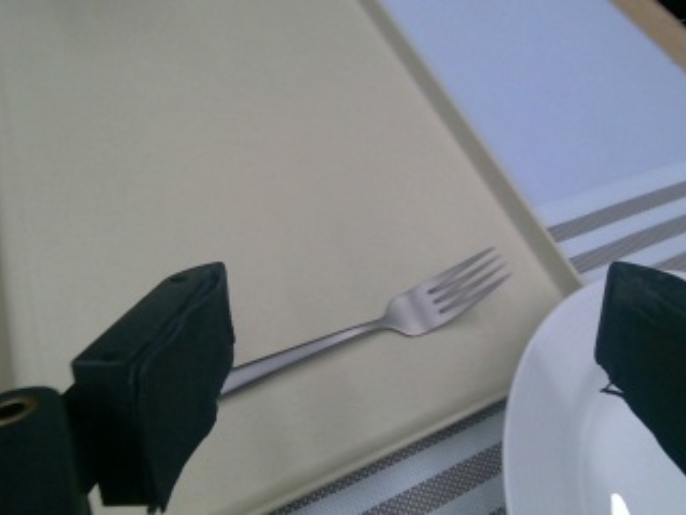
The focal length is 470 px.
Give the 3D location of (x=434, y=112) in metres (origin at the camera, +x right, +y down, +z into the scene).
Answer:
(0.062, -0.097, 0.310)

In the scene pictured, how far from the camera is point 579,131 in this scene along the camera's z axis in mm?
324

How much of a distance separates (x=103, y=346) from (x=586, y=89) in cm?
39.0

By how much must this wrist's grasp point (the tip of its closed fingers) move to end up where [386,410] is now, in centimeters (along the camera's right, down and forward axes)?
(0.4, 6.2, 9.5)

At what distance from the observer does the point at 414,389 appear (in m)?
0.213

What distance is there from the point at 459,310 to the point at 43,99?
0.262 m

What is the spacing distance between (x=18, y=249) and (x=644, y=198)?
0.362 metres

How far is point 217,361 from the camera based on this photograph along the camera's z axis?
3.38 inches

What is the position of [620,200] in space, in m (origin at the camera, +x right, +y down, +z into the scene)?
(0.182, -0.037, 0.293)

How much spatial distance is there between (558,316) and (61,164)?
0.262m

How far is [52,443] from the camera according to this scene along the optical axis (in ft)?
0.180

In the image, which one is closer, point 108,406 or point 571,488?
point 108,406

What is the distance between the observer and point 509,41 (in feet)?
1.220

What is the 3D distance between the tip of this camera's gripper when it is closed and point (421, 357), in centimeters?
11.9

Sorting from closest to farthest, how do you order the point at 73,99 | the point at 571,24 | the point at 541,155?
the point at 73,99, the point at 541,155, the point at 571,24

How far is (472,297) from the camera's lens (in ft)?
0.789

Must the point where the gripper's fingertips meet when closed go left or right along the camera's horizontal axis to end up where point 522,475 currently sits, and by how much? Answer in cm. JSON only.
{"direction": "right", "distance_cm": 5.1}

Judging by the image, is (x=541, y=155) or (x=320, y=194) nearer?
(x=320, y=194)

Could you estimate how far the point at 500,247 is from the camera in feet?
0.852

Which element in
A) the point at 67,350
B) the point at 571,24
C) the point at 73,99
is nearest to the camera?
the point at 67,350

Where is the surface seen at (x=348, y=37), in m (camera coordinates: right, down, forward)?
(0.004, -0.162, 0.343)

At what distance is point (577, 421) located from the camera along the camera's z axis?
0.195 meters

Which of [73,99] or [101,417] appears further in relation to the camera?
[73,99]

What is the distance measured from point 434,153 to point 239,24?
0.171 m

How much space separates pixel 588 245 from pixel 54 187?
0.297 meters

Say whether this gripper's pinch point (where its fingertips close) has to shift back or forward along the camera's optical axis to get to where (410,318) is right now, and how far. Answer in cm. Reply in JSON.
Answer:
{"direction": "forward", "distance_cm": 11.8}

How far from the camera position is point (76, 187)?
0.814 ft
